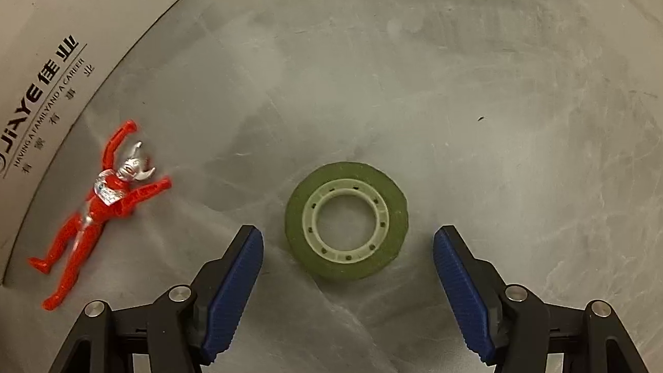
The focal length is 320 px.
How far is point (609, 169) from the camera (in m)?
0.126
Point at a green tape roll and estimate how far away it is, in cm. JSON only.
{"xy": [340, 179], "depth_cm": 12.6}
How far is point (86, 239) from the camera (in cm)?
12.0
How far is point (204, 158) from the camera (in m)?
0.142
